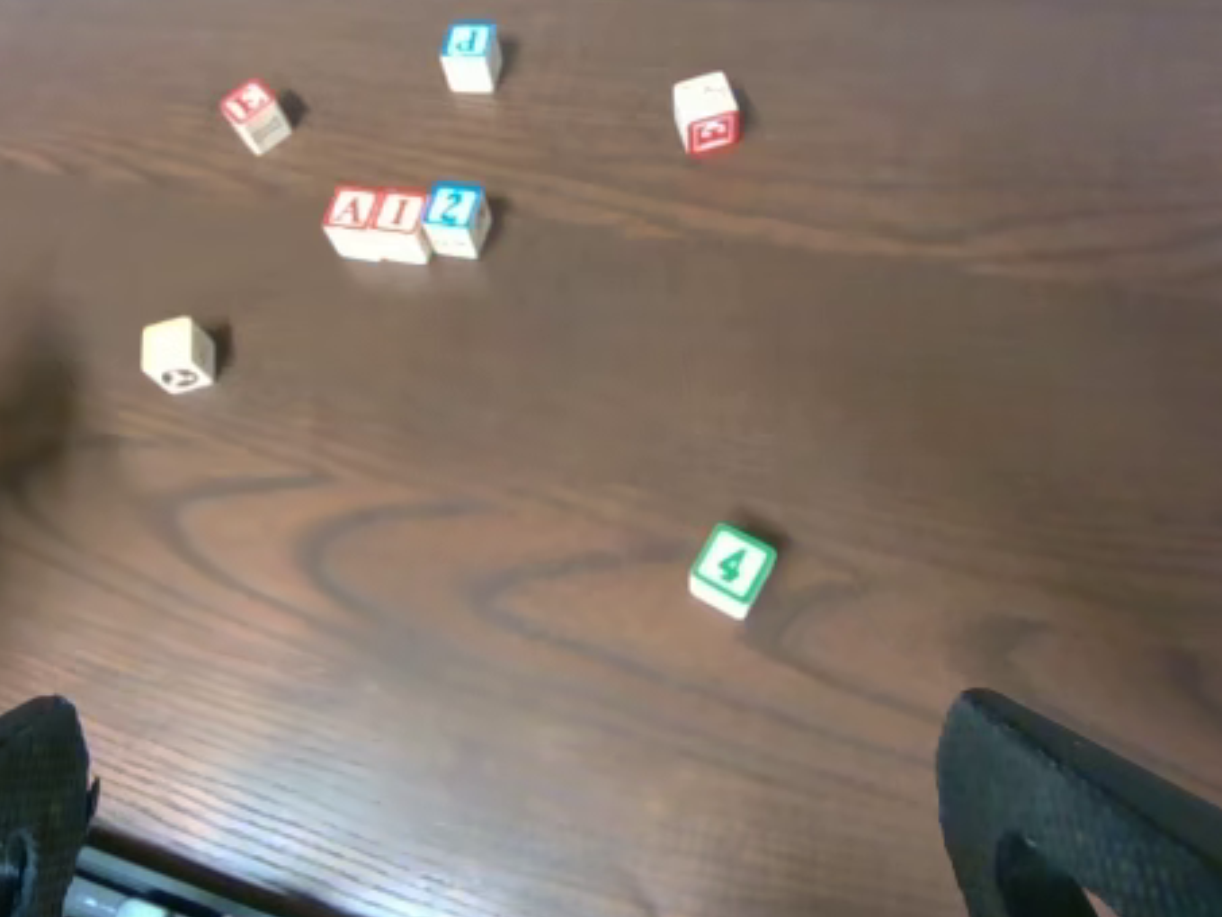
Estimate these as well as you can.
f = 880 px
Input: Which side of the image would the cube seen at (473, 44) move toward on its way to the block seen at (737, 556), the left or the right?
Output: Right.
Input: Is the block seen at (737, 556) slimmer than 71 mm? Reply YES or NO.
Output: YES.
Input: In the photo, compared with the block seen at (737, 556), is the cube seen at (473, 44) down or up?
Output: Up.
